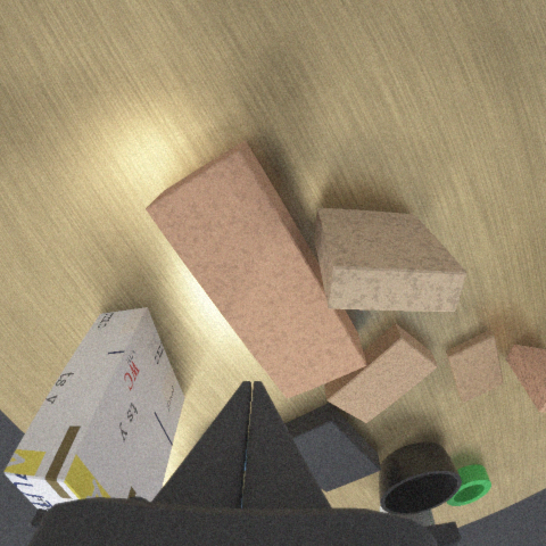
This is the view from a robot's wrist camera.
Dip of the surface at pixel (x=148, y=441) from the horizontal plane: 90 deg
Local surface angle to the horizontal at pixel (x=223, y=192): 0 deg
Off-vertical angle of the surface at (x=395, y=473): 6 deg
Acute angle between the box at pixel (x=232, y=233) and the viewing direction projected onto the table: 32 deg
